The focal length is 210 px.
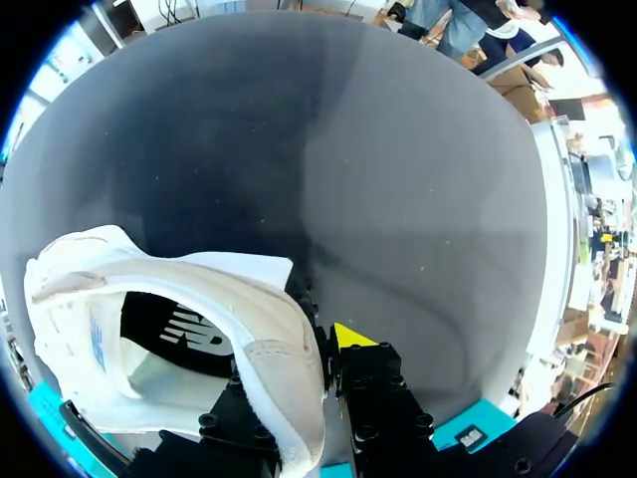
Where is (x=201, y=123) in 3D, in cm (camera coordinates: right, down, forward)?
(-9.6, -10.0, 13.6)

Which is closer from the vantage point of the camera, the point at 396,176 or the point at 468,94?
the point at 396,176

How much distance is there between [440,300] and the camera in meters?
0.19

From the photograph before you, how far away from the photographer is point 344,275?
0.548ft

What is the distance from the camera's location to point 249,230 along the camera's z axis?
5.92 inches

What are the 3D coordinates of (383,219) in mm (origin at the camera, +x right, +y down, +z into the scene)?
(57, -20, 172)

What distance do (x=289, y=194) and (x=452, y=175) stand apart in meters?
0.18

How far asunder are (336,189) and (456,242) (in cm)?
14.4

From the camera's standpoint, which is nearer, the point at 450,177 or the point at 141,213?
the point at 141,213

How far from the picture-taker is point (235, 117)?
0.14 meters

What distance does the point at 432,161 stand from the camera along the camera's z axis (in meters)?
0.18

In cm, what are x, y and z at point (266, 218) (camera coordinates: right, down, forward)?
(-3.7, -1.9, 15.2)

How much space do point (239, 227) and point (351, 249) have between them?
3.50 inches

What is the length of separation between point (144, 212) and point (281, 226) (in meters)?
0.12

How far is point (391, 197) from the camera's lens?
172 millimetres

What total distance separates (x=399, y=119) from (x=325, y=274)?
0.544 ft

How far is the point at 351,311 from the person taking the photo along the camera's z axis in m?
0.17

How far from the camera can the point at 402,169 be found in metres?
0.17

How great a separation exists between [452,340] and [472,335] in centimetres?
4.8

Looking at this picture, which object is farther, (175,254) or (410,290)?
(410,290)

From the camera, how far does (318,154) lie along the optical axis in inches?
6.20
